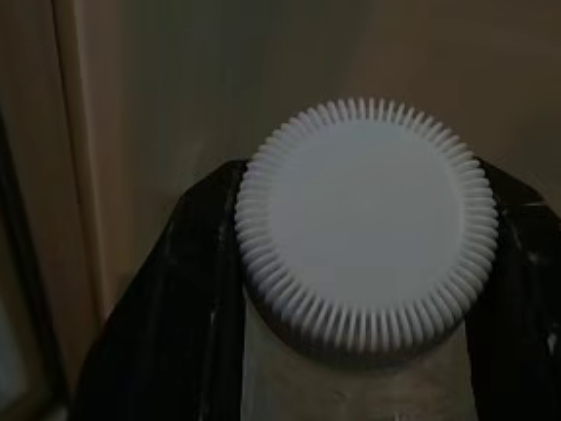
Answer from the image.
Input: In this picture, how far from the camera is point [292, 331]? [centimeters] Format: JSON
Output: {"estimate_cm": 8.4}
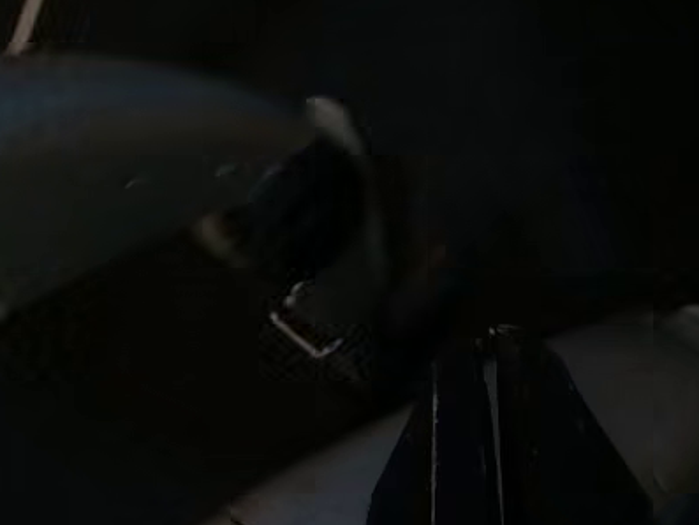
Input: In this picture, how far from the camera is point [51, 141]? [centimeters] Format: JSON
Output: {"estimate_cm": 25.1}
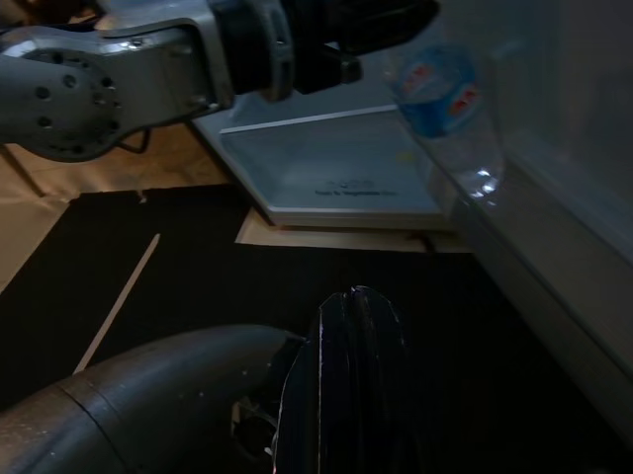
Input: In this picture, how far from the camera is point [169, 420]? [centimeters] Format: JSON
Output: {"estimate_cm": 31.6}
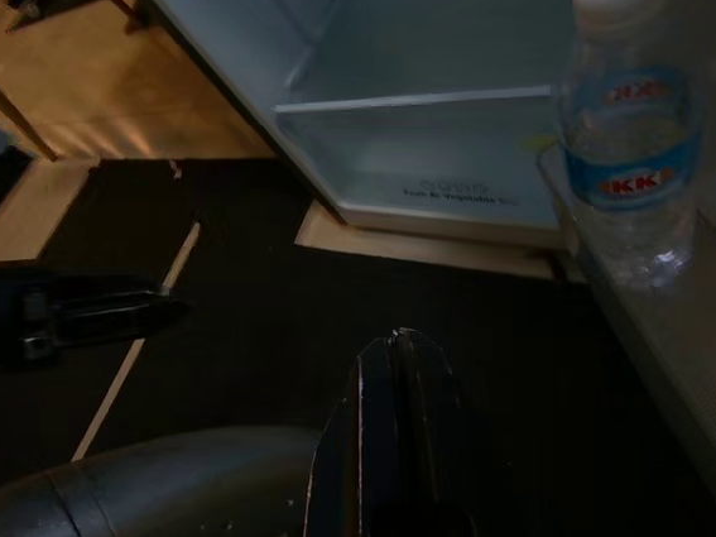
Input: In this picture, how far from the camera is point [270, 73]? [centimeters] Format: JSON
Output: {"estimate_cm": 61.9}
